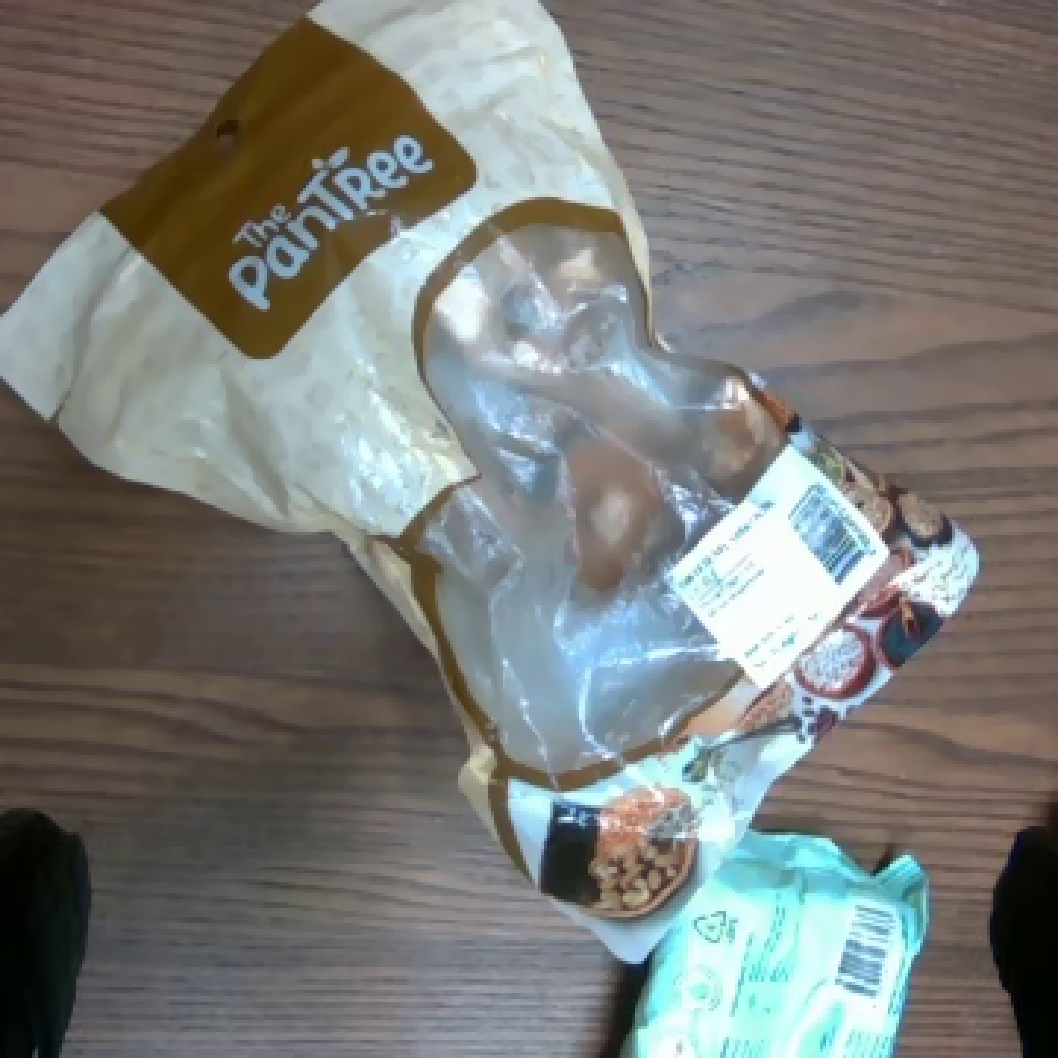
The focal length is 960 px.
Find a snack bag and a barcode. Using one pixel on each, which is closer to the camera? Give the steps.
Snack bag: pixel (330, 336), depth ≈ 19.8 cm
Barcode: pixel (839, 542), depth ≈ 23.6 cm
Depths: 19.8 < 23.6
Closer: snack bag
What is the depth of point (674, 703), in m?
0.231
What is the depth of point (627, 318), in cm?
23.5
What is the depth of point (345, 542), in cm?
25.0
